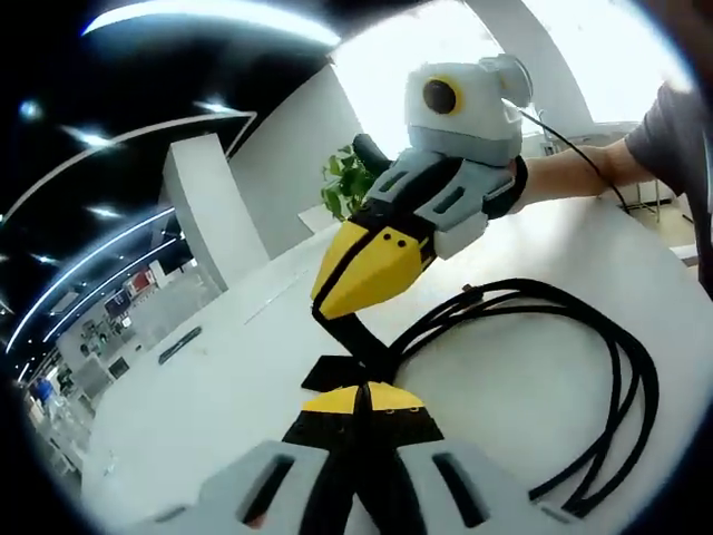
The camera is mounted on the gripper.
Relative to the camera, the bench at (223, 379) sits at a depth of 217 millimeters.
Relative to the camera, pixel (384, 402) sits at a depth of 86 millimeters.
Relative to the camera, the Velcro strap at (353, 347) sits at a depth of 131 millimeters.
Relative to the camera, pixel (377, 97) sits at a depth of 2014 millimeters.
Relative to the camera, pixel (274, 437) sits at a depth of 122 millimeters.
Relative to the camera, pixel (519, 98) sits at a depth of 87 millimeters.
